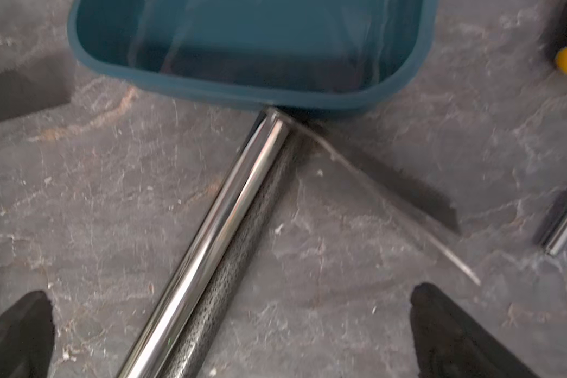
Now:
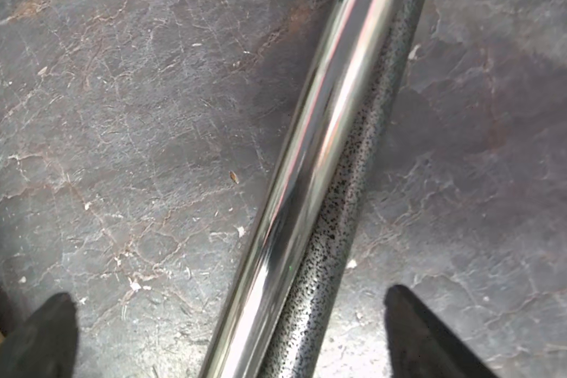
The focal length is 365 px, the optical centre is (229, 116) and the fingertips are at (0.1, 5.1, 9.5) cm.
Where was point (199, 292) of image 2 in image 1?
[108, 371]
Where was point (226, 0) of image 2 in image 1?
[174, 163]
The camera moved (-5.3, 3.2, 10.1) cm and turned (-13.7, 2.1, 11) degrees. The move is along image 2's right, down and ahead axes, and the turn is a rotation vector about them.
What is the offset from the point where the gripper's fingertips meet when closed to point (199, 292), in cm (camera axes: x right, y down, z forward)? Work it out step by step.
Match in image 1: (108, 371)
Lens distortion: small, but non-square pixels can throw off triangulation
Depth ≈ 18.6 cm
Right of the camera ≈ -1.5 cm
Down from the camera ≈ 8.4 cm
From the fingertips = (right, down, depth) − fingertips = (-1.5, 8.4, 18.6) − (0.1, 5.1, 9.5) = (-1.6, 3.3, 9.1) cm
If I closed now, would that point be between the fingertips? no
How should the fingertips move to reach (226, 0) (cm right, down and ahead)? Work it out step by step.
Match in image 1: (174, 163)
Lens distortion: small, but non-square pixels can throw off triangulation
Depth ≈ 19.6 cm
Right of the camera ≈ -0.1 cm
Down from the camera ≈ -5.8 cm
From the fingertips = (right, down, depth) − fingertips = (-0.1, -5.8, 19.6) − (0.1, 5.1, 9.5) = (-0.2, -10.9, 10.1) cm
If I closed now, would that point be between the fingertips? no
